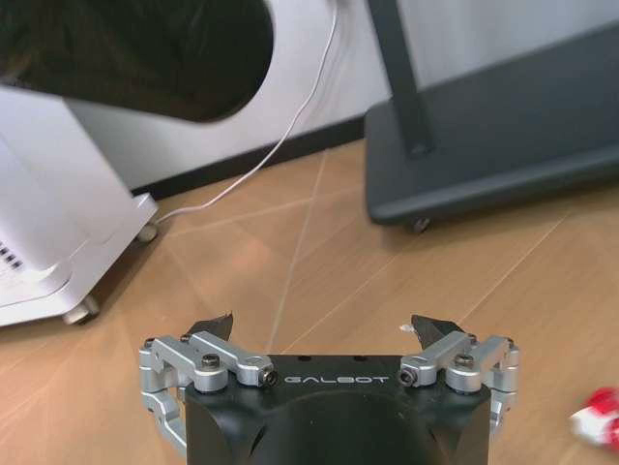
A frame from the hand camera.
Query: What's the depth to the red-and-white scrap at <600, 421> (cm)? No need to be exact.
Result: approx. 28 cm
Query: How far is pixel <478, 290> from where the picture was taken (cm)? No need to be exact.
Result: approx. 44 cm
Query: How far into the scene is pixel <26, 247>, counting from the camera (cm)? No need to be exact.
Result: approx. 61 cm
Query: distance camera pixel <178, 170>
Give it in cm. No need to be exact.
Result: approx. 108 cm
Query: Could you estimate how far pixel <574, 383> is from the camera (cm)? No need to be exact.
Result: approx. 32 cm
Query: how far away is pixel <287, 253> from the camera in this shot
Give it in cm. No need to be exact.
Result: approx. 66 cm
